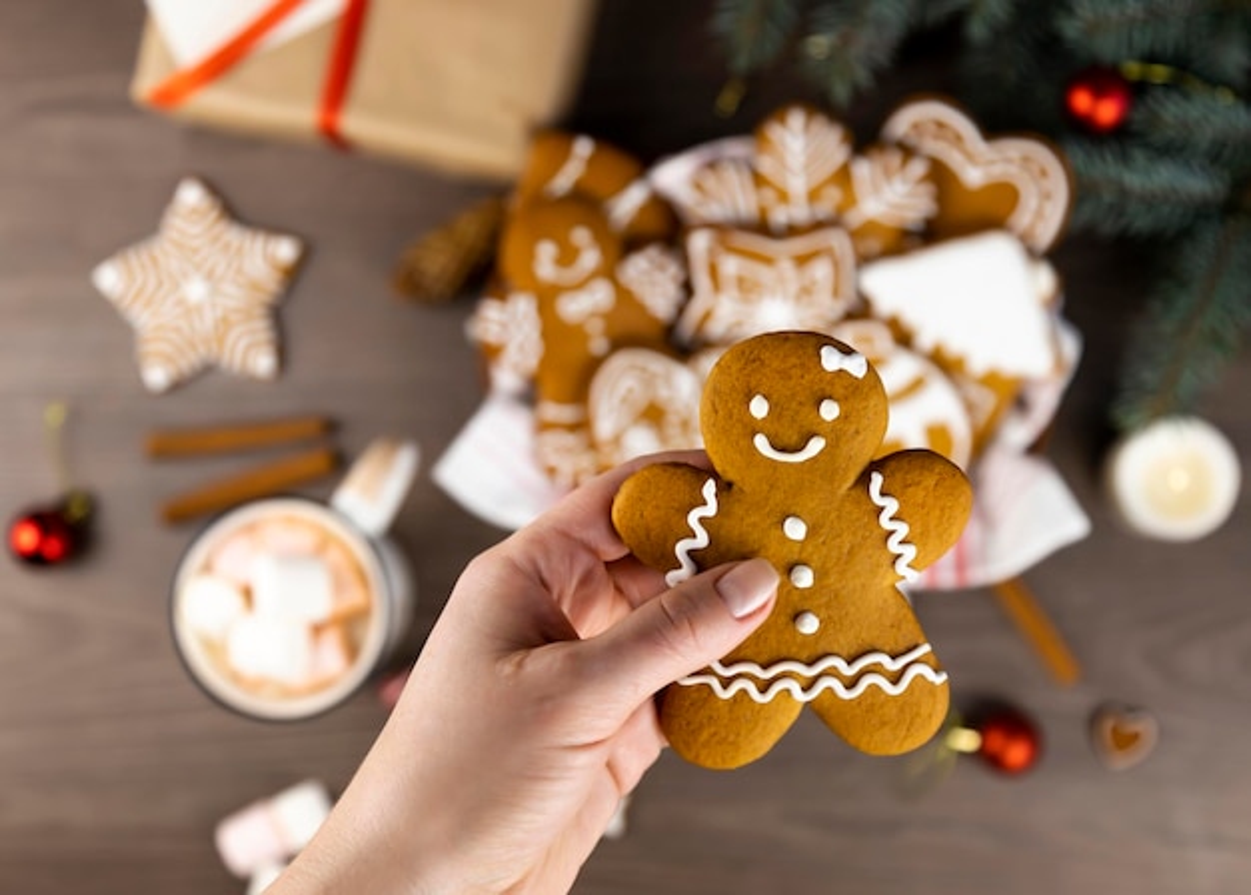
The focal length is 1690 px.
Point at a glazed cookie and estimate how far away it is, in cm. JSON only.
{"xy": [816, 552], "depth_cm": 52.7}
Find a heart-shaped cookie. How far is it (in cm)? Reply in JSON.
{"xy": [986, 174], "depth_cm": 65.5}
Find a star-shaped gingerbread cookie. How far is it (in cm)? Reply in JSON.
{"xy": [200, 290], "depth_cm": 72.5}
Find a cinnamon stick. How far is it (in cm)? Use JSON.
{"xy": [234, 436], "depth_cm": 72.4}
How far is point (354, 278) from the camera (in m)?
0.732
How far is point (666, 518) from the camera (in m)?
0.529
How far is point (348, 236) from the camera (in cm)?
73.3
